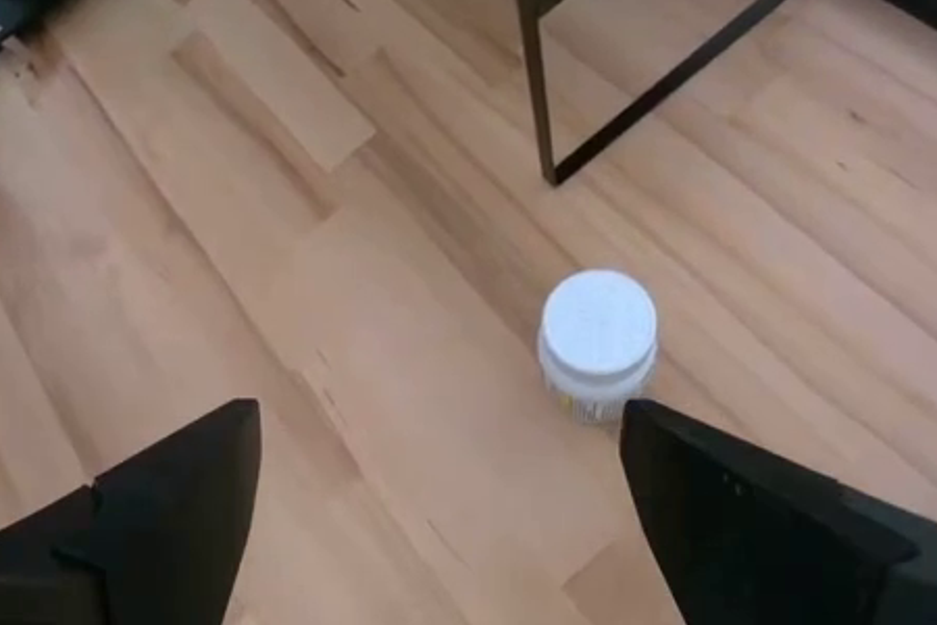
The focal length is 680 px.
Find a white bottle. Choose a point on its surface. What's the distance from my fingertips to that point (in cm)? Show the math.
Where the fingertips would meet: pixel (450, 423), depth ~ 10.9 cm
White bottle: pixel (600, 315), depth ~ 26.5 cm
Forward = object depth - fingertip depth = 26.5 - 10.9 = 15.6 cm
Right of the fingertips ~ 7.4 cm
Down from the fingertips ~ -1.6 cm
Distance = sqrt(forward**2 + right**2 + down**2) = sqrt(15.6**2 + 7.4**2 + (-1.6)**2) = 17.3 cm
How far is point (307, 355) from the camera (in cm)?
39.8
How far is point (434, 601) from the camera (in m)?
0.337
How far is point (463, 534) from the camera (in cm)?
34.3
